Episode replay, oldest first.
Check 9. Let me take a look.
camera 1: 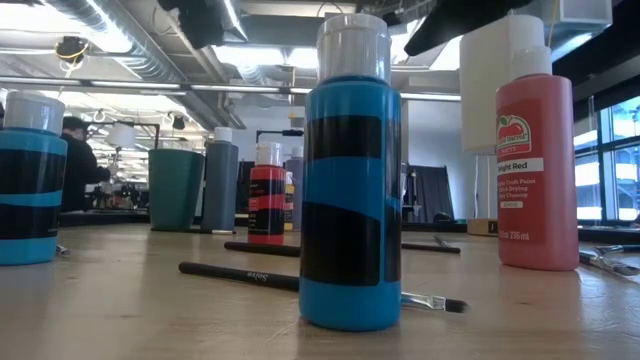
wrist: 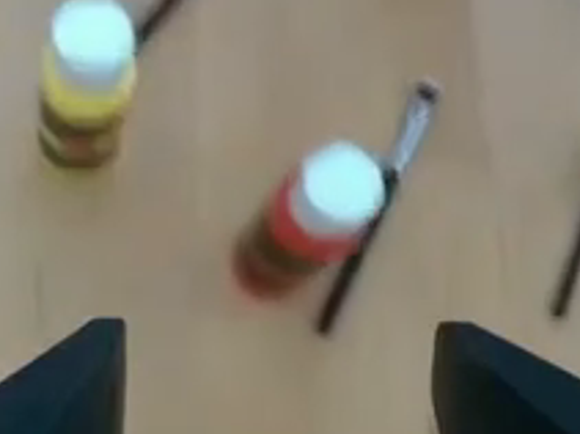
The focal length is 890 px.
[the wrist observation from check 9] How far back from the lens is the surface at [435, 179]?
Measured from the camera, the surface at [435, 179] is 42.1 centimeters away.
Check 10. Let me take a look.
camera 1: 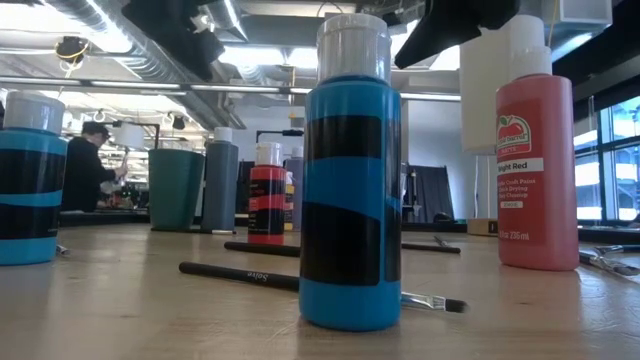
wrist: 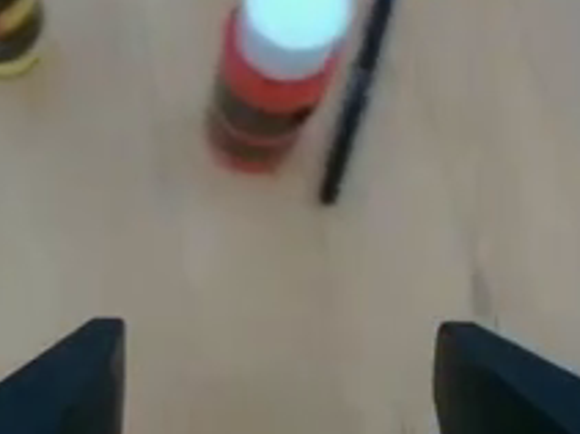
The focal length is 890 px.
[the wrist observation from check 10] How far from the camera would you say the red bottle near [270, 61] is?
In camera coordinates, the red bottle near [270, 61] has a depth of 22.6 centimeters.
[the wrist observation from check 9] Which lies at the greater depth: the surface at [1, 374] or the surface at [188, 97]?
From the camera's viewpoint, the farther of the surface at [1, 374] and the surface at [188, 97] is the surface at [188, 97].
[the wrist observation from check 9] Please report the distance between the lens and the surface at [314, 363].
In camera coordinates, the surface at [314, 363] has a depth of 37.6 centimeters.
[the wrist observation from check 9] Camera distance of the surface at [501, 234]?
The scene depth at the surface at [501, 234] is 42.1 centimeters.
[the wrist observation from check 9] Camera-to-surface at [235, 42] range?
From the lens, the surface at [235, 42] is about 41.4 centimeters away.
